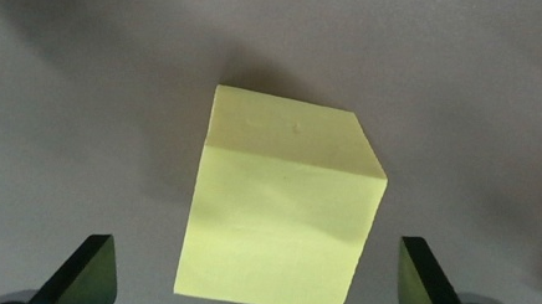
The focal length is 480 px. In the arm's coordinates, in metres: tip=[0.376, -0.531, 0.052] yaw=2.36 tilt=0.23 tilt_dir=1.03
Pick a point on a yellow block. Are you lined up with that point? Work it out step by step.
Yellow block: pixel (281, 202)
Spot straight below the gripper: (257, 264)
Offset right in the picture ≈ 0.009 m
Offset up in the picture ≈ 0.025 m
Picture right, in the arm's axes = (cos(yaw), sin(yaw)) = (cos(2.36), sin(2.36)) = (-0.710, 0.704)
Picture up, in the arm's axes = (-sin(yaw), cos(yaw)) = (-0.704, -0.710)
Move = offset right · picture right + offset up · picture up = 0.009 · (-0.710, 0.704) + 0.025 · (-0.704, -0.710) = (-0.024, -0.011) m
Goal = tip + move = (0.376, -0.531) + (-0.024, -0.011) = (0.352, -0.542) m
Length of the move = √((-0.024)² + (-0.011)²) = 0.026 m
Lined up (within 0.02 m)? 0.026 ≥ 0.02, so no
